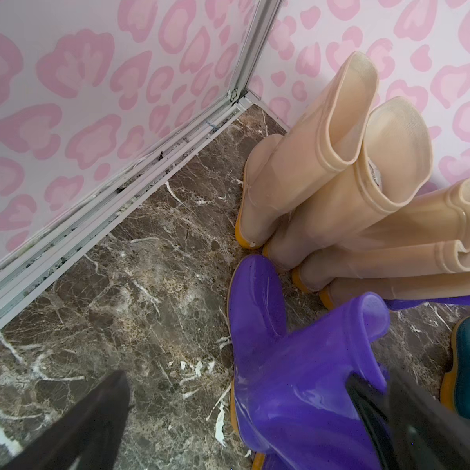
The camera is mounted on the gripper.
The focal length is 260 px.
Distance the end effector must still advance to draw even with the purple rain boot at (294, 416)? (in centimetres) About 6.6 centimetres, forward only.
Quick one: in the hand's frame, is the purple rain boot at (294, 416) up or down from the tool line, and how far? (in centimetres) You'd move 13.3 centimetres down.
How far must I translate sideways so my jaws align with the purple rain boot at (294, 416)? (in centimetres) Just about 3.2 centimetres to the right.
